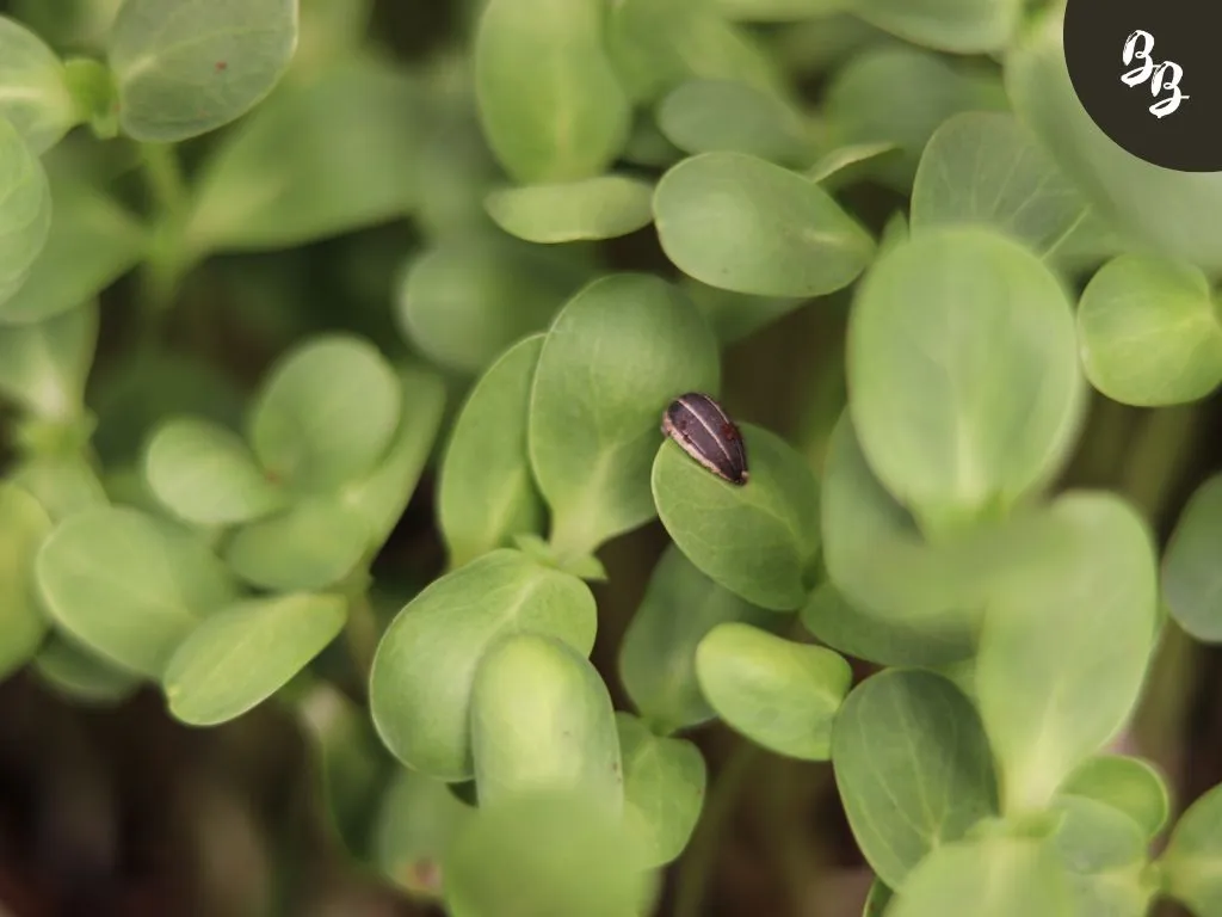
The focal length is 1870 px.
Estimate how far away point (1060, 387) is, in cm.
14.6
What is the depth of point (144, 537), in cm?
18.1
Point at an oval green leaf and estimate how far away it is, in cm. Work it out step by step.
Pixel: (1067, 650)
Endpoints: (1013, 811), (1118, 500)
Size in the image = sqrt((1118 - 1013)^2 + (811 - 500)^2) = 328 px
Actual size ≈ 2.5 cm
Distance = focal length * actual size / size in the image = 1870 * 2.5 / 328 = 14.3 cm
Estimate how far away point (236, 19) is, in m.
0.173
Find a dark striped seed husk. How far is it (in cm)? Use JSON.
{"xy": [708, 436], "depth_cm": 16.5}
